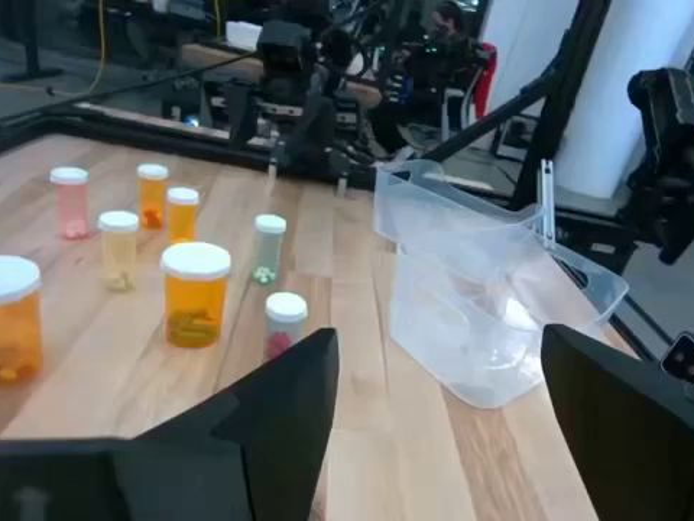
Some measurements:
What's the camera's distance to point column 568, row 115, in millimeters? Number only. 687
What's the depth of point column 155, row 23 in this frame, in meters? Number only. 3.084
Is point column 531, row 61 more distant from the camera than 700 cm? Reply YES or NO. NO
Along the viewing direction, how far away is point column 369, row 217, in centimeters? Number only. 63.9
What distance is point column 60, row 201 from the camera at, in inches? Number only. 17.4
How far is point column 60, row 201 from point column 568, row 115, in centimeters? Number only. 66.5
